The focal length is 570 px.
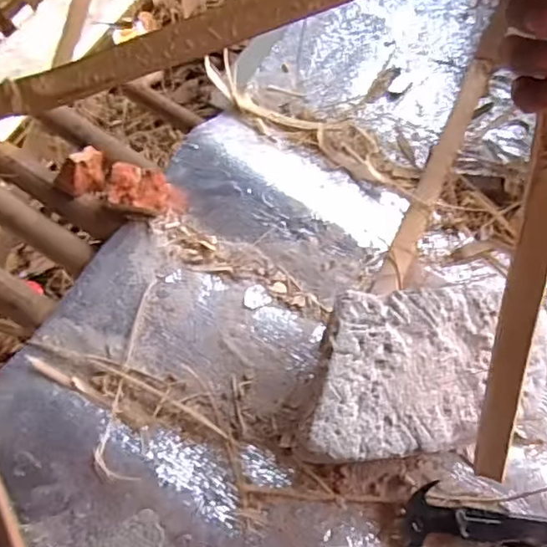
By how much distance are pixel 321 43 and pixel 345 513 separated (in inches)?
23.53

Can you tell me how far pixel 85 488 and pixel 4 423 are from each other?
0.108 meters

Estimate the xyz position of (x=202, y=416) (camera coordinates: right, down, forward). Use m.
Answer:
(-0.071, 0.145, 0.578)

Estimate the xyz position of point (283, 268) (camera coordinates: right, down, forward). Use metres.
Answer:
(0.012, -0.005, 0.638)

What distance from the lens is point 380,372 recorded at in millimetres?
481

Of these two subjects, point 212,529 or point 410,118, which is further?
point 410,118

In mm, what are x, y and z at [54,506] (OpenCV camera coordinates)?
(-209, 224, 557)

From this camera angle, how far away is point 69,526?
21.71 inches

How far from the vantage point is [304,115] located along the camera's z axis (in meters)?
0.735

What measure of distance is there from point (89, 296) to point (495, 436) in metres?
0.445

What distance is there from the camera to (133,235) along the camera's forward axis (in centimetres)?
66.8

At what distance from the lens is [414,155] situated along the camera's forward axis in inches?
27.38

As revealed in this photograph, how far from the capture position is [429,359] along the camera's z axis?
48.5 centimetres

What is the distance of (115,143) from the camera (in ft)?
2.453

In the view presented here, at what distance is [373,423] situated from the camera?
46.8 centimetres

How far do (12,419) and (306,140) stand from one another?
456 millimetres

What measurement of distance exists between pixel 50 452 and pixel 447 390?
388 millimetres

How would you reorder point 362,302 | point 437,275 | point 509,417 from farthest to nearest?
point 437,275 → point 362,302 → point 509,417

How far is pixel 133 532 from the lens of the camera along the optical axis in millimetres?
539

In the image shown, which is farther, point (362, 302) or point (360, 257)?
point (360, 257)

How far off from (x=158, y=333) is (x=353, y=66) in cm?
43.6

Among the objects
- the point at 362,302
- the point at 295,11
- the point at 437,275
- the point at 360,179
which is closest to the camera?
the point at 295,11
